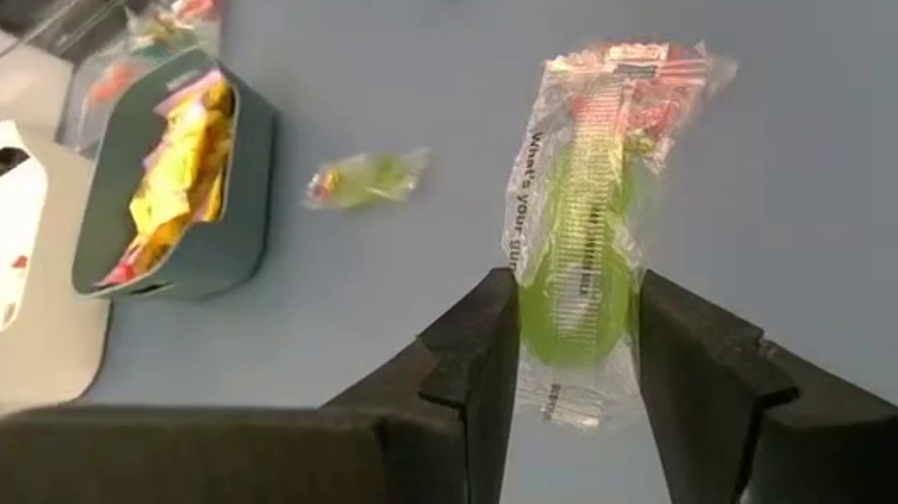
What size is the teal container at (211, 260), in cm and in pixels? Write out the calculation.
True size ≈ 15.7 cm
Edge pixels: (165, 297), (186, 54)
Apparent size = √((186 - 165)² + (297 - 54)²) = 244 px
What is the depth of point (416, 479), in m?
0.043
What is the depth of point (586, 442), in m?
0.216
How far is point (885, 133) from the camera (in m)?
0.206
